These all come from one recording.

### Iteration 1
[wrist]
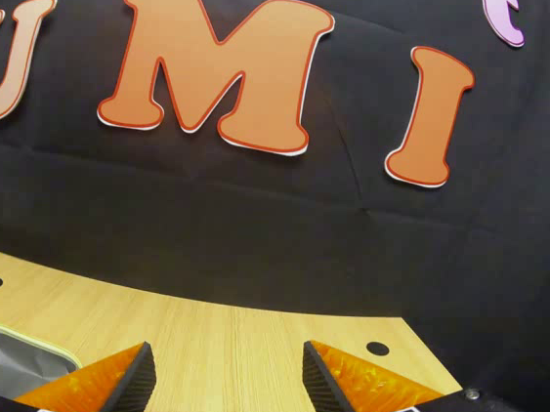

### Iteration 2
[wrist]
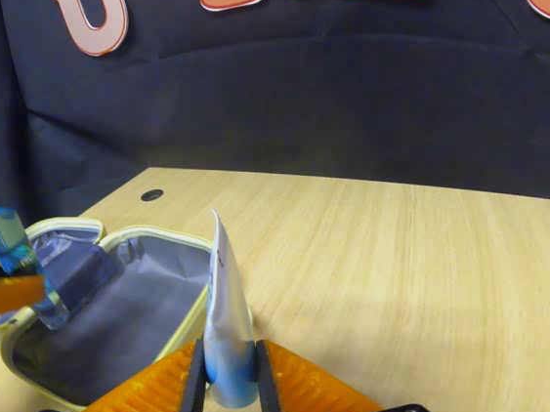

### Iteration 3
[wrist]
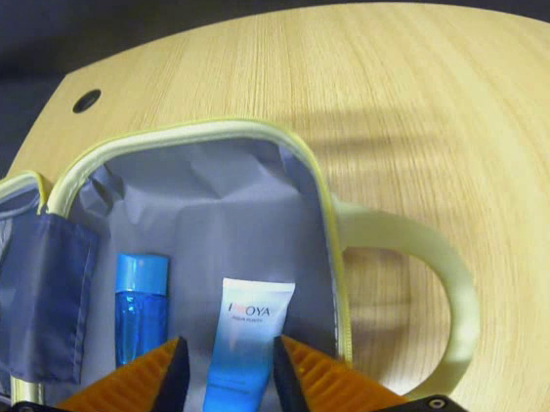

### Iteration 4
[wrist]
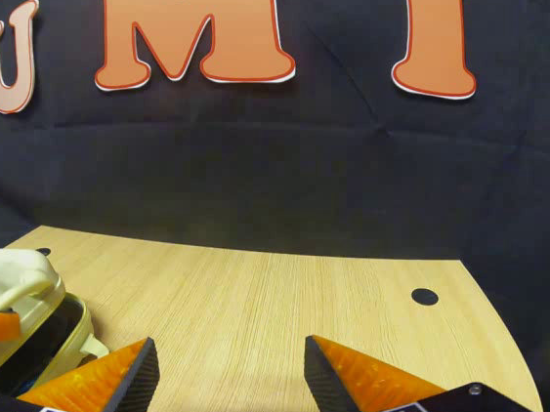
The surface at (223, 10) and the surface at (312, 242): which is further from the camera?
The surface at (312, 242)
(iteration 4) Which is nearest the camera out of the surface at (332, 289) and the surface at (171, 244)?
The surface at (332, 289)
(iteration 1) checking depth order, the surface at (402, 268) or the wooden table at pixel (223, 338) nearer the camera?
The wooden table at pixel (223, 338)
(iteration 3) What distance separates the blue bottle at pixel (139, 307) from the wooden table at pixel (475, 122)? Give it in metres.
0.336 m
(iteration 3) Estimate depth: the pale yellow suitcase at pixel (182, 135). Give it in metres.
0.202 m
